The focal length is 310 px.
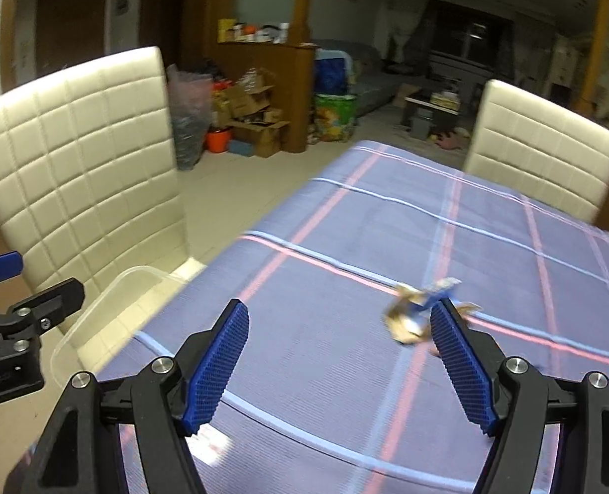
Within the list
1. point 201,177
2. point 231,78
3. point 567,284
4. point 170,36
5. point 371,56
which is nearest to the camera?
point 567,284

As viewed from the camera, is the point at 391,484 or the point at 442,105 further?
the point at 442,105

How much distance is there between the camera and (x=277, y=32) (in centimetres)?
202.9

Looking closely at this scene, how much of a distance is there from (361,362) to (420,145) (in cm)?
302.3

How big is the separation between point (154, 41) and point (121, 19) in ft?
2.434

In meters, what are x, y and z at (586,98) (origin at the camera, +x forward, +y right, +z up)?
(1.117, 1.732, 0.913)

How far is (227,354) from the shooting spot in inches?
3.83

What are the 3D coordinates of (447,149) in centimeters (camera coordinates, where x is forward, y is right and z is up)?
(282.7, 146.9, 100.8)

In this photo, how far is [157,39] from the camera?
2.596 meters

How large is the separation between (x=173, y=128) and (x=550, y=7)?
17.710 ft

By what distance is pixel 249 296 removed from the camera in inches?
10.98

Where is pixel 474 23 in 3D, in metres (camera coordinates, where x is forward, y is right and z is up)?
(3.817, 2.981, 4.071)

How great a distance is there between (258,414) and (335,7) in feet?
15.395

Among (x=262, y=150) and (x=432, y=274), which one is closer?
(x=432, y=274)

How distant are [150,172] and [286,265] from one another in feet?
1.331

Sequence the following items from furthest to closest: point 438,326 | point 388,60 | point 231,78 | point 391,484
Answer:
point 388,60 > point 231,78 > point 391,484 > point 438,326

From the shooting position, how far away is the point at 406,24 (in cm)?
441.5

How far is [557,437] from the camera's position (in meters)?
0.155

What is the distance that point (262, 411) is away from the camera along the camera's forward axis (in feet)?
0.642

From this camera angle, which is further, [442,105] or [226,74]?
[442,105]

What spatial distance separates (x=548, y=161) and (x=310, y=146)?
2199mm

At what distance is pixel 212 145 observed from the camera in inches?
90.63

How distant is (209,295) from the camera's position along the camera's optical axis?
27.6 centimetres
